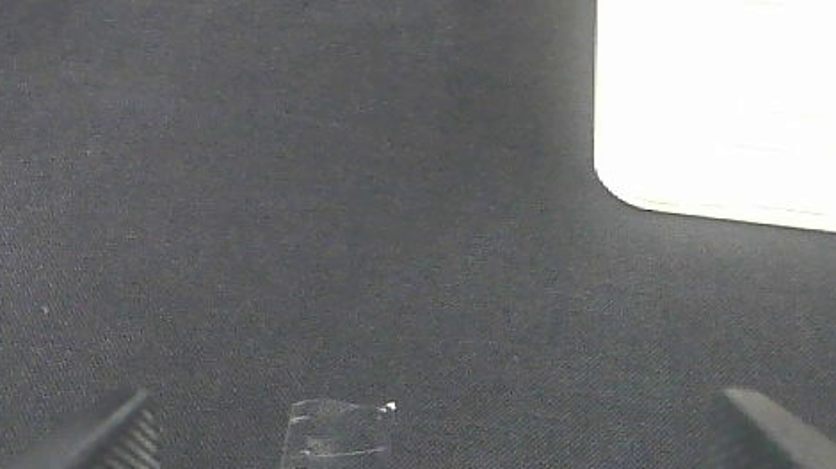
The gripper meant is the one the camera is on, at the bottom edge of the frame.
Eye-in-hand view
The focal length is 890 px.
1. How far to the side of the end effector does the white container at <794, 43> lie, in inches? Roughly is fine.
right by 6 inches
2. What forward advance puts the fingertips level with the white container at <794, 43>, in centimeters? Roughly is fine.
roughly 25 centimeters
